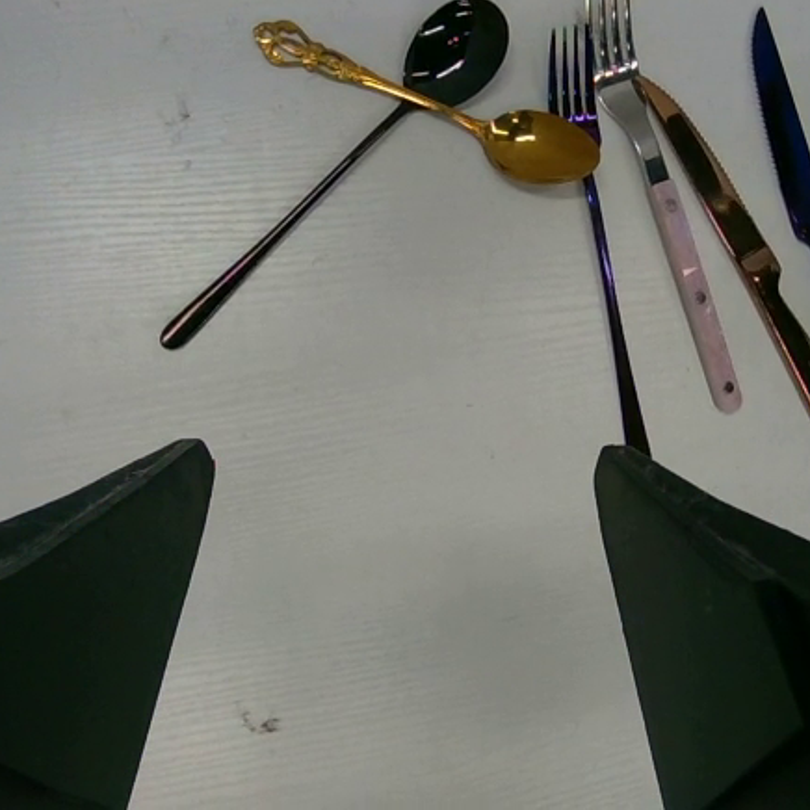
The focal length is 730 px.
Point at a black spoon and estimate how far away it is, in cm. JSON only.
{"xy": [459, 47], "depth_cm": 31.7}
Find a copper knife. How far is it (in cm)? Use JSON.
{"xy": [757, 262], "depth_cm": 35.3}
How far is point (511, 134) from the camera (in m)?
0.325
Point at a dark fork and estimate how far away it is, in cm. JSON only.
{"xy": [571, 103], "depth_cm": 33.9}
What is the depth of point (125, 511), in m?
0.109
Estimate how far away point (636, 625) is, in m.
0.124
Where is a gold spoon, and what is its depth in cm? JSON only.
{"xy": [534, 145], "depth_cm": 32.4}
